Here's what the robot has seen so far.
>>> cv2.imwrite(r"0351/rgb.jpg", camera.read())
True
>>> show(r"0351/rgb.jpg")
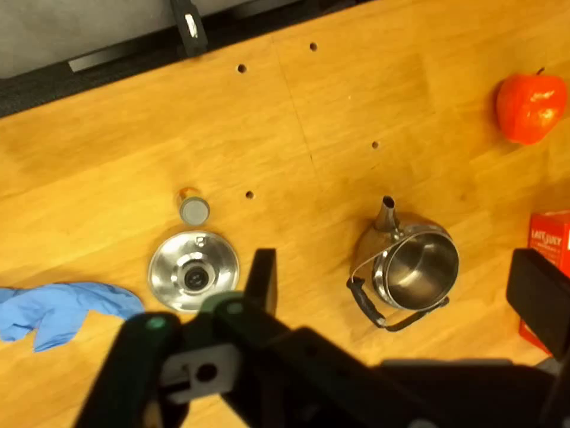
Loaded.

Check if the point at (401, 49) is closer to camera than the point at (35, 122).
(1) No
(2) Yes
1
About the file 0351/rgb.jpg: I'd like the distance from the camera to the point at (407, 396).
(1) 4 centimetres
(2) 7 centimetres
2
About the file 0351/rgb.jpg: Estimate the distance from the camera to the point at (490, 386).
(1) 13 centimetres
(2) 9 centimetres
2
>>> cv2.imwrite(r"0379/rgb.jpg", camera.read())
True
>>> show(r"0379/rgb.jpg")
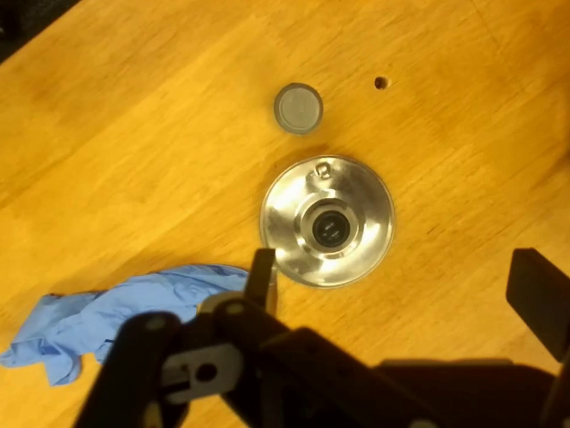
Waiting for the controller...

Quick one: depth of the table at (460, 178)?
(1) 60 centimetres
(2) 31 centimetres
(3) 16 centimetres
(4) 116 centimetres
2
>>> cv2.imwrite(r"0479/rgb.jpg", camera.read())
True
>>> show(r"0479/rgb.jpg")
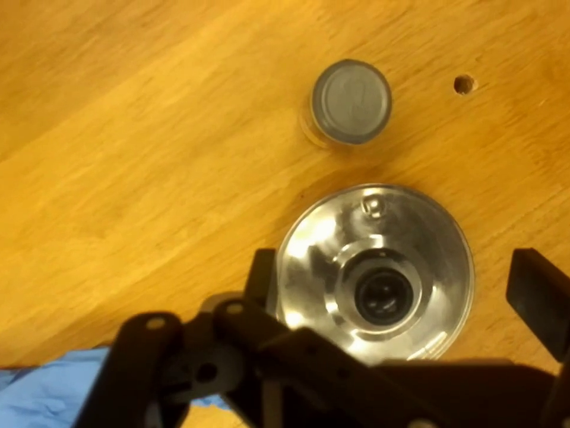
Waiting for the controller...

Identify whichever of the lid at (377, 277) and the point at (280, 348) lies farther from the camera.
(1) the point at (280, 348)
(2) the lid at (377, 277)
2
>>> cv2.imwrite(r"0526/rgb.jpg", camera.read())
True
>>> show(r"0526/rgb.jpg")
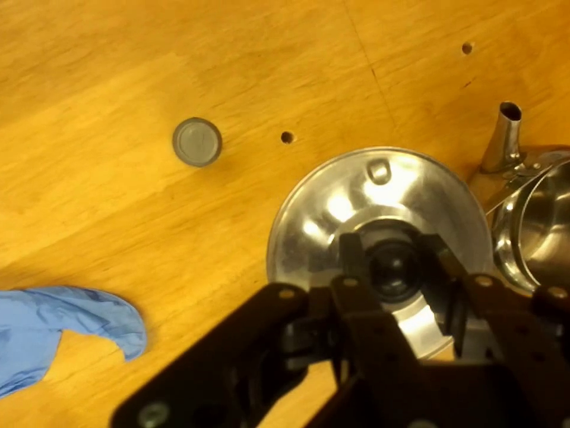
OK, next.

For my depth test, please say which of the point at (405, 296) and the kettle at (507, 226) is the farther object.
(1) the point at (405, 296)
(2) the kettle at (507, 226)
2
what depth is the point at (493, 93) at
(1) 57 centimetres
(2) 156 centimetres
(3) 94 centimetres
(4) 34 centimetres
4
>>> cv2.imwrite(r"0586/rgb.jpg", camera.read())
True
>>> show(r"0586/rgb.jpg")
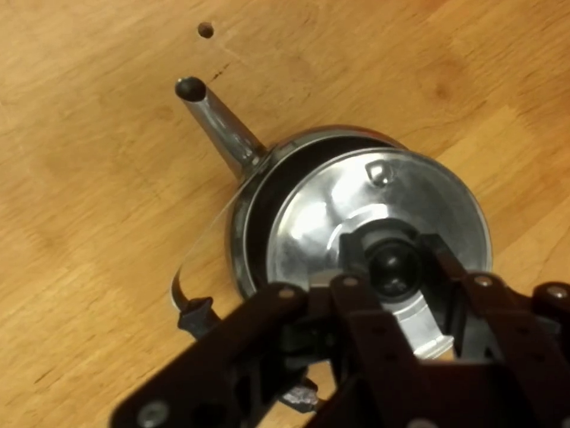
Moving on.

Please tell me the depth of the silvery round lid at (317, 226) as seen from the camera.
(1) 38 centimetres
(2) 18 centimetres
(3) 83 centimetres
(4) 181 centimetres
2
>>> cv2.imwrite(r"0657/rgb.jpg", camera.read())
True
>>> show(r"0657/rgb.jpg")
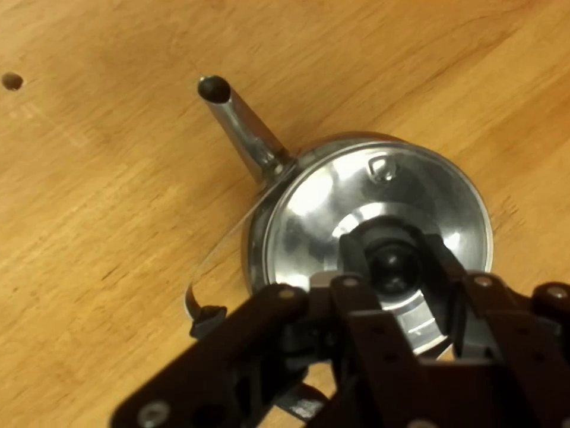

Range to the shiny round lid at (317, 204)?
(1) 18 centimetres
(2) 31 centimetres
1
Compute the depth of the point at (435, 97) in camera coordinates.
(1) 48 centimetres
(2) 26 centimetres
2
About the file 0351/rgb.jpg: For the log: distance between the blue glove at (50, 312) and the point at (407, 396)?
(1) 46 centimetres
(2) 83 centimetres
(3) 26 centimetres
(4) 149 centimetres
1
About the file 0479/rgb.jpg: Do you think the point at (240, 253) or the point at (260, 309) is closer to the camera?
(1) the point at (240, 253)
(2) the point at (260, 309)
2
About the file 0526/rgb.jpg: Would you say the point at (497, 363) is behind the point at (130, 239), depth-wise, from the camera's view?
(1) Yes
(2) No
2
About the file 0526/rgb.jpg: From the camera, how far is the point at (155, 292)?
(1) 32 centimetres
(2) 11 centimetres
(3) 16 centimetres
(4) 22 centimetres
1
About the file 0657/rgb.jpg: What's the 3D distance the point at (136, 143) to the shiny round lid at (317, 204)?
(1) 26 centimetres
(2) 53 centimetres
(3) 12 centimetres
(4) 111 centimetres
3
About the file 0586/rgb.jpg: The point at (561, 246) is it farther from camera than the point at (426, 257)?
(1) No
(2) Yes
2
